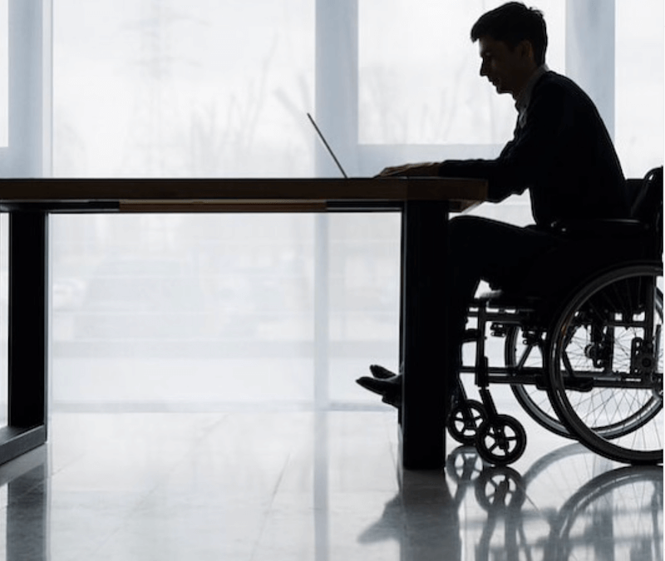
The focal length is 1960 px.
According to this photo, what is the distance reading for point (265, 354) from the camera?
7.63m

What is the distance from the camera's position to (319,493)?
157 inches

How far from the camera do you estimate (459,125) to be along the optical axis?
24.6 feet

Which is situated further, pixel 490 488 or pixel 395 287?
pixel 395 287

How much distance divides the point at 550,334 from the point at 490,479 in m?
0.39

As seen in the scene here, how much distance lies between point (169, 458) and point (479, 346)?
825 millimetres

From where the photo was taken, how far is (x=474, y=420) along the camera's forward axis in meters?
5.00

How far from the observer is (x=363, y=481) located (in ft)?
14.0

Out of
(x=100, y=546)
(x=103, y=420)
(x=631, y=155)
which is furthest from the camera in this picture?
(x=631, y=155)

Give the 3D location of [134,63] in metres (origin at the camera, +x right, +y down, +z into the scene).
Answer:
(-0.77, -0.84, 7.59)

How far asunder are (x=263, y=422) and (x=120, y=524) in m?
2.89

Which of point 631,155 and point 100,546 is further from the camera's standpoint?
point 631,155

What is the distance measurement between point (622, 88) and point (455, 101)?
637 millimetres

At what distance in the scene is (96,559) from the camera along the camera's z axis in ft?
9.69

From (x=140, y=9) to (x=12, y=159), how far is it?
0.76 m

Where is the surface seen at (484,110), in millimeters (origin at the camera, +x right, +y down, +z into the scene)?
(581, -652, 7510)

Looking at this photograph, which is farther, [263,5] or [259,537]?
[263,5]

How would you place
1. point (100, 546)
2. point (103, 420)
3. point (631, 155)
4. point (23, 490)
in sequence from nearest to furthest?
1. point (100, 546)
2. point (23, 490)
3. point (103, 420)
4. point (631, 155)

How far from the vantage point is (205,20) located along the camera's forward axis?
7.61 metres

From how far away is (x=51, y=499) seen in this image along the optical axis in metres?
3.88

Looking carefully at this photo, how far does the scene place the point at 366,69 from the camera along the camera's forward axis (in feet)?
24.6

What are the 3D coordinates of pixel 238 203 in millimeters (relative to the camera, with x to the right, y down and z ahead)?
(-227, -188, 4763)

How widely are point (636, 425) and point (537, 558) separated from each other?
86.4 inches
